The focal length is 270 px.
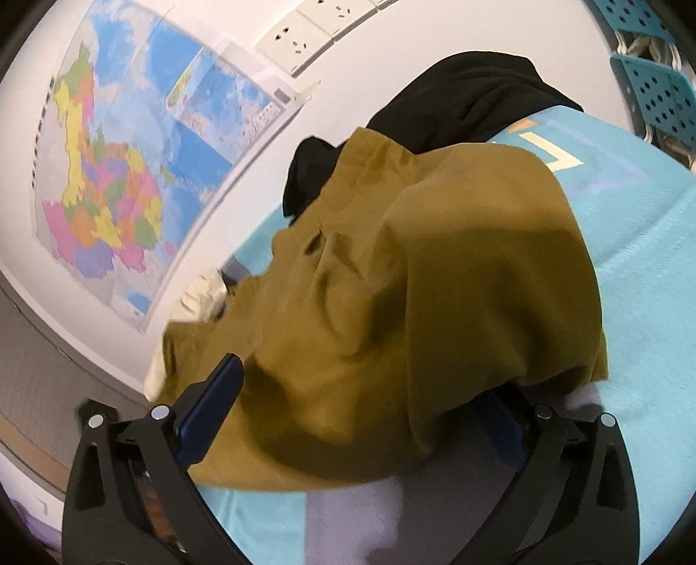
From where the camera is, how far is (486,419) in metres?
0.076

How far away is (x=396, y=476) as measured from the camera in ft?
0.332

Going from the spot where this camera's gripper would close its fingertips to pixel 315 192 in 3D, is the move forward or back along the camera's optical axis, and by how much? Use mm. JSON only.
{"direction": "forward", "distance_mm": 178}

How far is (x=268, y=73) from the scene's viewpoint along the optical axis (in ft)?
1.042

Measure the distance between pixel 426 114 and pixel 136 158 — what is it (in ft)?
1.768

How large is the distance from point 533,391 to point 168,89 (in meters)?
0.592

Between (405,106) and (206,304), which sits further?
(206,304)

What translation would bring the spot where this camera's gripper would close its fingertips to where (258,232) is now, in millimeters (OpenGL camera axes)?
(-189, 141, -389)

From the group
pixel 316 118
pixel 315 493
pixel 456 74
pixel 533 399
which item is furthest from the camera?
pixel 316 118

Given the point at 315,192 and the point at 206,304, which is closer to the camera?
the point at 315,192

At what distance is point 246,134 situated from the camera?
38.7 cm

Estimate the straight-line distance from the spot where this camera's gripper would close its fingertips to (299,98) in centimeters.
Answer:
42.0

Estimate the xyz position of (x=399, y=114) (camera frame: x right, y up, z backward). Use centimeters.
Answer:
(5.0, 17.4, -23.3)

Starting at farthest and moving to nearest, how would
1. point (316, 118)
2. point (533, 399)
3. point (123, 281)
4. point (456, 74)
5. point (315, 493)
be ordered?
point (123, 281) → point (316, 118) → point (456, 74) → point (315, 493) → point (533, 399)

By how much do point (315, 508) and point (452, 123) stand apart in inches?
12.74

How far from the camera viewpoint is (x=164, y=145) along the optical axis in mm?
367

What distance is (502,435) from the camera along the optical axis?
6.5cm

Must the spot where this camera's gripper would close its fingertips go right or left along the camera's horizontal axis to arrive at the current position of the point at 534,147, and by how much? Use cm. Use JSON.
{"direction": "right", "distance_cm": 14.9}

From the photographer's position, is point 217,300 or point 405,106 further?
point 217,300

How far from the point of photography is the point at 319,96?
0.360 meters

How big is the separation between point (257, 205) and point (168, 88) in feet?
1.011

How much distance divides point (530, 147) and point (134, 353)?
1346 millimetres

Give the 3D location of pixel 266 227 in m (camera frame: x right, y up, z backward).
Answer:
(-0.167, 0.112, -0.507)

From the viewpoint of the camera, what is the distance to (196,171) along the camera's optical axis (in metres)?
0.417

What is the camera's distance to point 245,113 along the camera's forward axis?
361mm

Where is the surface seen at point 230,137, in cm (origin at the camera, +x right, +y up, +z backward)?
(-20.9, 25.6, -38.5)

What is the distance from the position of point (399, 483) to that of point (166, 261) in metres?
0.669
